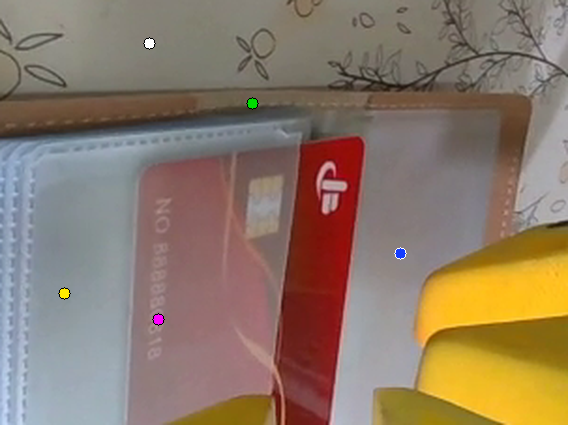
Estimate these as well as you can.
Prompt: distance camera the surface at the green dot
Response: ~138 millimetres.

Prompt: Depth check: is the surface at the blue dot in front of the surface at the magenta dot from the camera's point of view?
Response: No.

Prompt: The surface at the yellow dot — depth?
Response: ~108 millimetres.

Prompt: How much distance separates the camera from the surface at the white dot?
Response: ~120 millimetres.

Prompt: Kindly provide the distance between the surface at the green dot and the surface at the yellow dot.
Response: ~51 millimetres.

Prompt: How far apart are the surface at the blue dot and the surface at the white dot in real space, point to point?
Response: ~84 millimetres.

